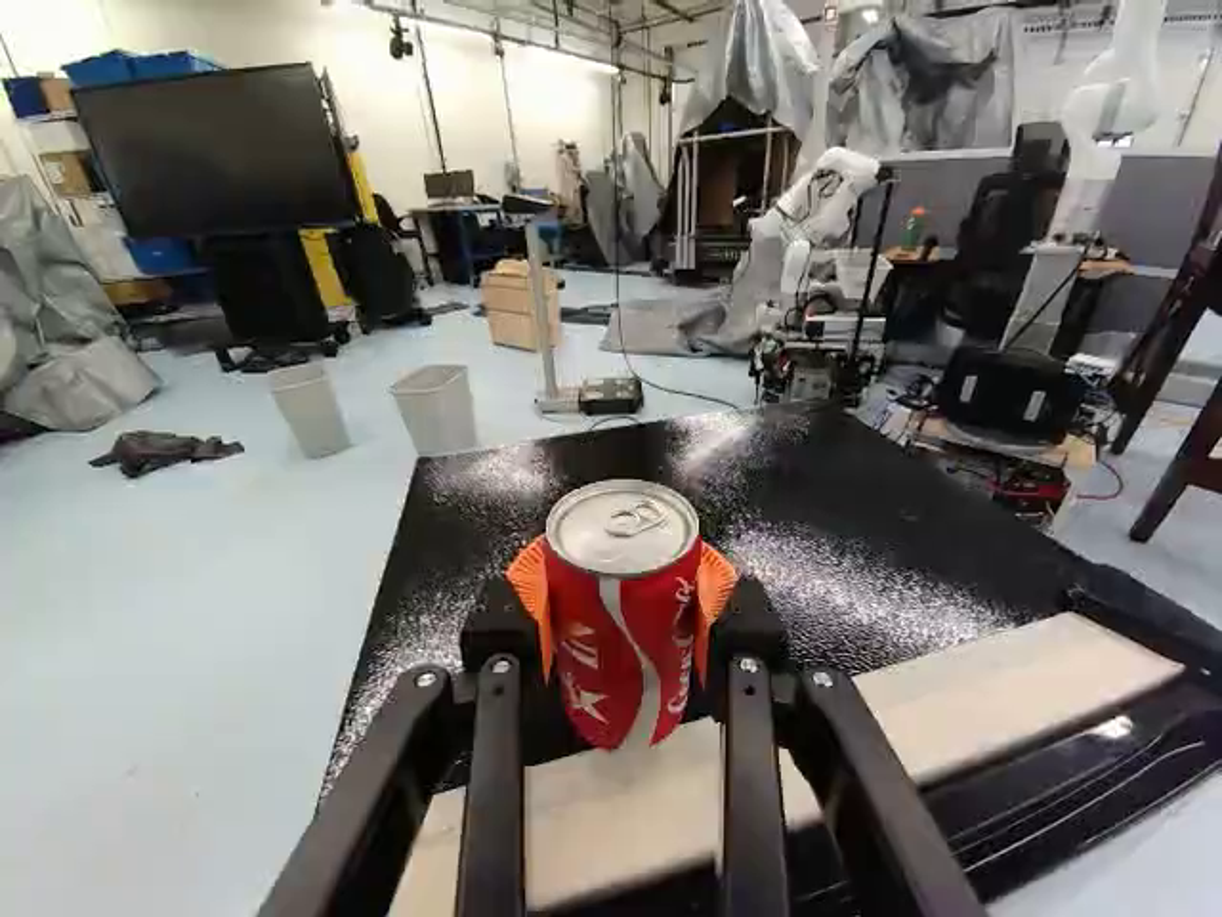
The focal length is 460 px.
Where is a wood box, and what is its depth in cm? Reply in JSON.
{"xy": [520, 308], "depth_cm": 347.5}
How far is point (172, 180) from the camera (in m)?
2.841
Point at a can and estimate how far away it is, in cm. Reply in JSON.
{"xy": [625, 612], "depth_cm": 15.4}
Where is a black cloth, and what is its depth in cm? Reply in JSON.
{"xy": [163, 453], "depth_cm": 219.5}
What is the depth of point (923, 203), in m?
2.722
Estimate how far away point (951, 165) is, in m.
2.584
